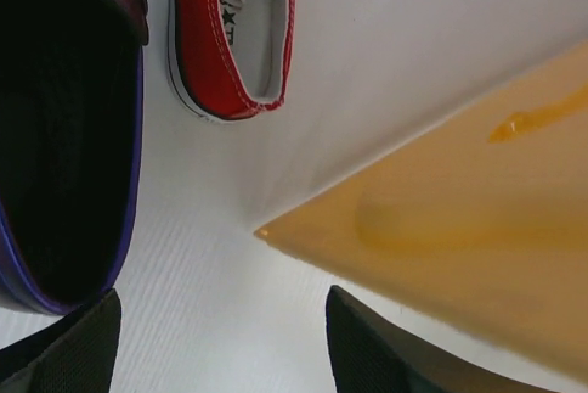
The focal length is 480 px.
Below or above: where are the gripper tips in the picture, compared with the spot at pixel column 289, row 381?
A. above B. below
A
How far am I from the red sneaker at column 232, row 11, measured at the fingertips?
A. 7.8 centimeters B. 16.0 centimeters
B
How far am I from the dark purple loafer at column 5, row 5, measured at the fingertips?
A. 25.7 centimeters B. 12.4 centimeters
B
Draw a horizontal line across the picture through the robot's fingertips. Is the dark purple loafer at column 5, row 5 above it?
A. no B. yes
B
